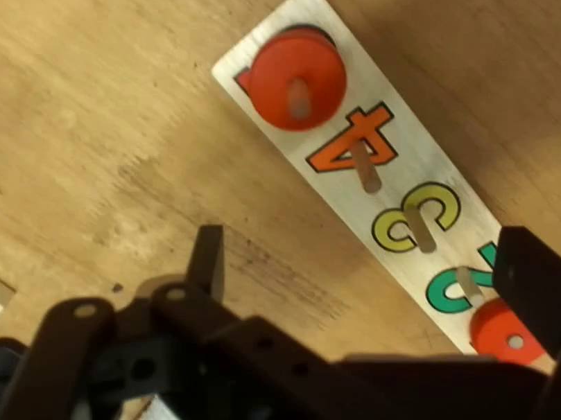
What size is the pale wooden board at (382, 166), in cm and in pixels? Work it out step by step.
Real size: about 15.4 cm
Edges: (258, 25), (471, 267)
Apparent size = sqrt((471 - 258)^2 + (267 - 25)^2) = 322 px
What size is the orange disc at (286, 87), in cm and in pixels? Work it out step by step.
Real size: about 3.9 cm
Edges: (256, 108), (338, 53)
Apparent size = sqrt((338 - 256)^2 + (108 - 53)^2) = 99 px
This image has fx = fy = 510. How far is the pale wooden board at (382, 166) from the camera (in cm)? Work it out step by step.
Depth = focal length * real size / apparent size = 510 * 15.4 / 322 = 24.4 cm
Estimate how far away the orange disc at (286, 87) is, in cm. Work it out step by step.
Depth = focal length * real size / apparent size = 510 * 3.9 / 99 = 20.1 cm
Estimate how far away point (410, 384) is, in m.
0.090
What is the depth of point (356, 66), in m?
0.213
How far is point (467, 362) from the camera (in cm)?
9.6
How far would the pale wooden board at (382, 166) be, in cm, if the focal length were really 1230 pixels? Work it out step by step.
Depth = focal length * real size / apparent size = 1230 * 15.4 / 322 = 58.8 cm
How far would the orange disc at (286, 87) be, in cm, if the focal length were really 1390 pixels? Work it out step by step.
Depth = focal length * real size / apparent size = 1390 * 3.9 / 99 = 54.8 cm
